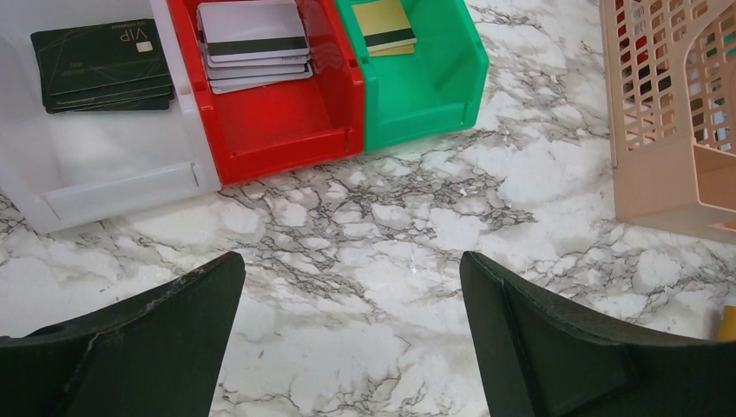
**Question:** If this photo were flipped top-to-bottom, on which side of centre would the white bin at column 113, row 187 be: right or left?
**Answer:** left

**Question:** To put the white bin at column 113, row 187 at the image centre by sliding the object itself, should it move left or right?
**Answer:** right

